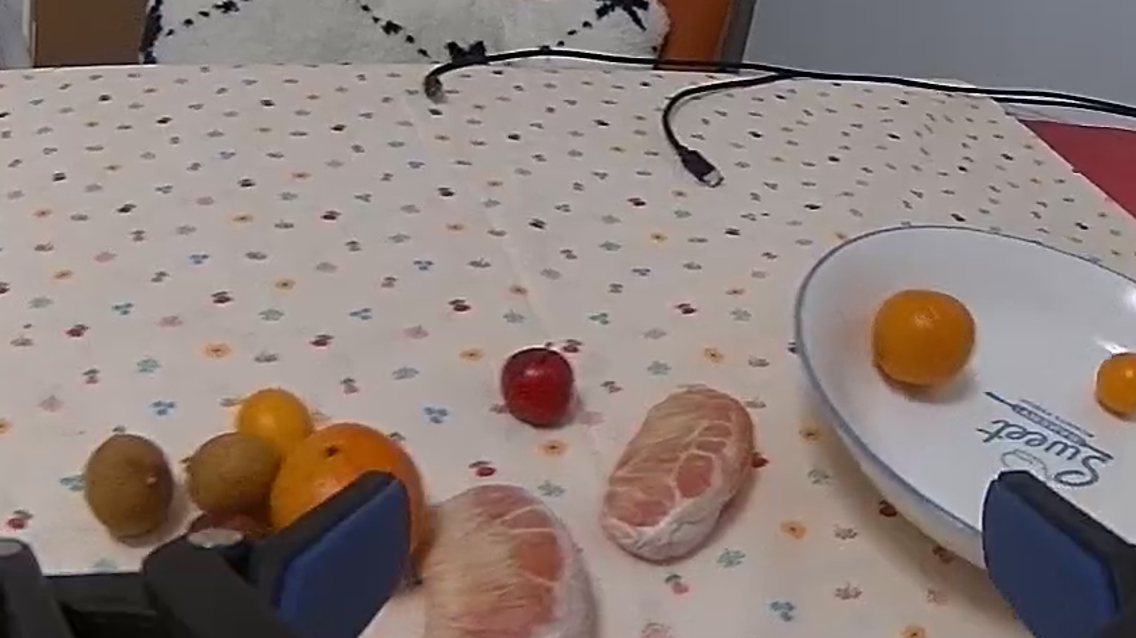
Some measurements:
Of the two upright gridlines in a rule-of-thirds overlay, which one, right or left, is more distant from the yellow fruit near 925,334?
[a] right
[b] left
b
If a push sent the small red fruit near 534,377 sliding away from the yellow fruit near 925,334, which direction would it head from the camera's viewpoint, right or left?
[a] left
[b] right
a
